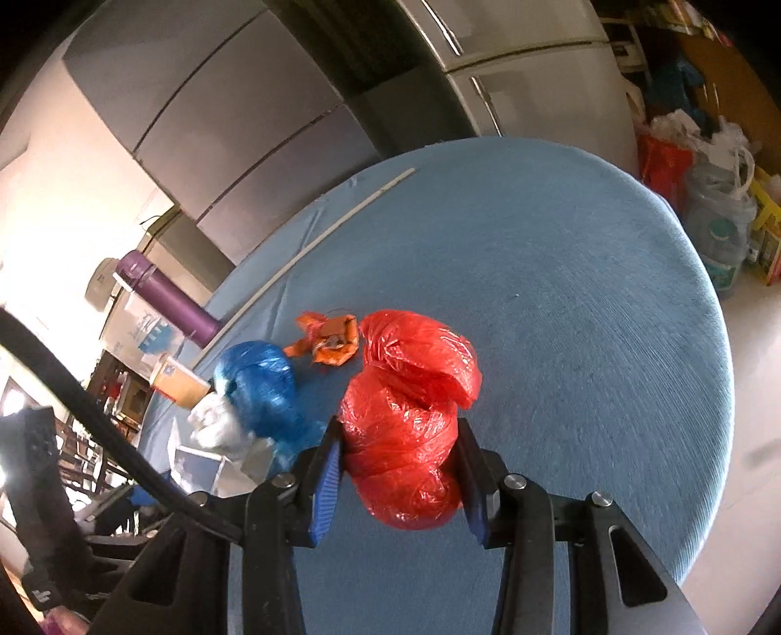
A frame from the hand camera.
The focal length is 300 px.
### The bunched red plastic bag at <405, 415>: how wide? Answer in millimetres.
Just about 45 millimetres.

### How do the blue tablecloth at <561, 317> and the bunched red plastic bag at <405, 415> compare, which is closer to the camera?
Should be the bunched red plastic bag.

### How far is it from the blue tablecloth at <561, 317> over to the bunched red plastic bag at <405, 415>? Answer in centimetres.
Approximately 14.8 centimetres.

